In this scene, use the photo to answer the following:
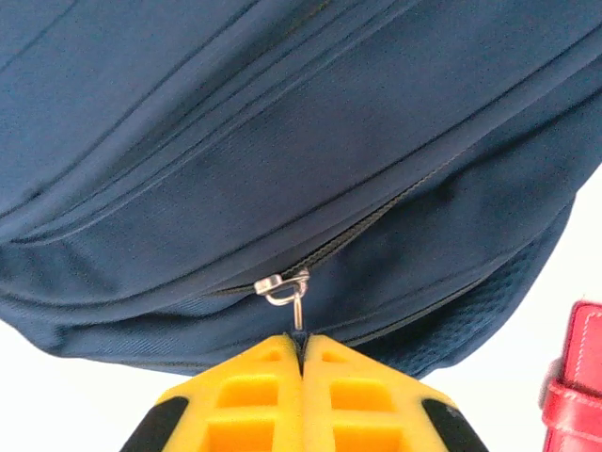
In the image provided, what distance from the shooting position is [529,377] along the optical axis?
0.191 m

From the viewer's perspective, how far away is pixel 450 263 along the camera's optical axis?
0.464 feet

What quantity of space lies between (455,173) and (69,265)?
0.150 m

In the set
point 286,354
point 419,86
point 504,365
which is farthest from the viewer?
point 504,365

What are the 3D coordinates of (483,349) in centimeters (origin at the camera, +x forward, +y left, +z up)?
(19.1, -9.6, -6.4)

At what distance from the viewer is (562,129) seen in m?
0.140

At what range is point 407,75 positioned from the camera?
114mm

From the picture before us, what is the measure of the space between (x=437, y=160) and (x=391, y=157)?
0.016 m

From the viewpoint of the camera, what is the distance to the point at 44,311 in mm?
136

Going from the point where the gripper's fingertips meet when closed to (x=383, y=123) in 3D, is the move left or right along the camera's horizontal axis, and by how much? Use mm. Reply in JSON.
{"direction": "right", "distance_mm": 26}

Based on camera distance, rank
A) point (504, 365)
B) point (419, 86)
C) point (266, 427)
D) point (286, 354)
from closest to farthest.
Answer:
point (266, 427), point (286, 354), point (419, 86), point (504, 365)

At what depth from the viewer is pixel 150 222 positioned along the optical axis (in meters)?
0.128

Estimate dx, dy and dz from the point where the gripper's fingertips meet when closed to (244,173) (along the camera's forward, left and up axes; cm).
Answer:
(2.7, 1.9, 5.1)

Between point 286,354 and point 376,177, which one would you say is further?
point 376,177

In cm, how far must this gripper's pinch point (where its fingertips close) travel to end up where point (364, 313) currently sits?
5.6

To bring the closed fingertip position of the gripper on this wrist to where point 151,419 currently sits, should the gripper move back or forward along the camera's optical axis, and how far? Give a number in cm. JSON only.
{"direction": "back", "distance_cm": 3.7}

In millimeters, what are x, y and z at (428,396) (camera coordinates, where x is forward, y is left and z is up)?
(64, -23, -30)

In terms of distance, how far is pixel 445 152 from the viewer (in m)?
0.123

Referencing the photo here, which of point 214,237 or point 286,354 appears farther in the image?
point 214,237

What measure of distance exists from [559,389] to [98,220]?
222 millimetres

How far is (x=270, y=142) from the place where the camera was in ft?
0.389

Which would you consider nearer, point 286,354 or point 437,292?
point 286,354

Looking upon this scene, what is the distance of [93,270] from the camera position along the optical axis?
0.134m

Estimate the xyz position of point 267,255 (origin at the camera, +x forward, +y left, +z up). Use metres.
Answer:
(0.126, 0.011, -0.010)

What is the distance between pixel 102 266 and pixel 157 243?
0.078ft
